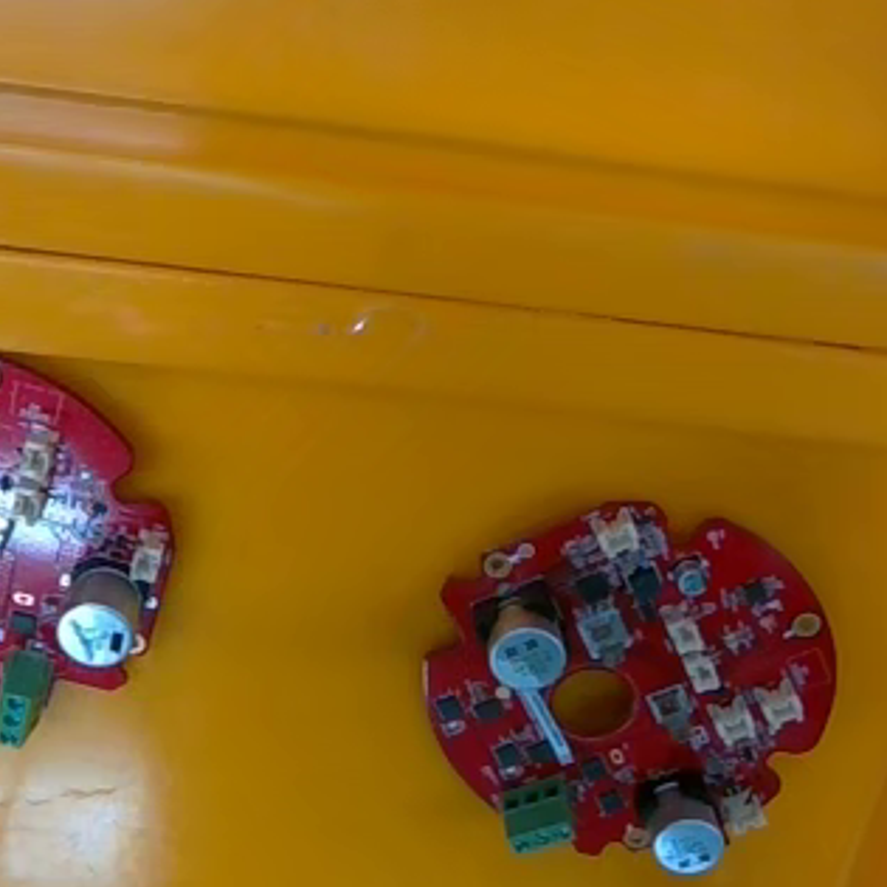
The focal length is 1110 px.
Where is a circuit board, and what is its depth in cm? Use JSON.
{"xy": [713, 657], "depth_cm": 24.6}
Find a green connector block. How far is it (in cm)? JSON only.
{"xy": [530, 818], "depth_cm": 26.1}
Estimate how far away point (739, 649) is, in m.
0.246
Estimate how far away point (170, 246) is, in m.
0.163
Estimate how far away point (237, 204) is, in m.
0.161
